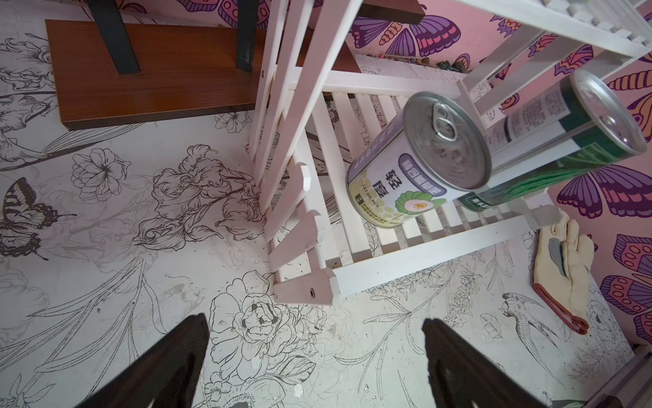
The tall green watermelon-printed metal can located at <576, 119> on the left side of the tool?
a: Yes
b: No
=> b
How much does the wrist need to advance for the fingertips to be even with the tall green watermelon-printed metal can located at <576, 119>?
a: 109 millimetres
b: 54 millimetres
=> a
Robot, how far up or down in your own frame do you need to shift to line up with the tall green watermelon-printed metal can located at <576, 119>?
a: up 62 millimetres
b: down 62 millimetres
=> a
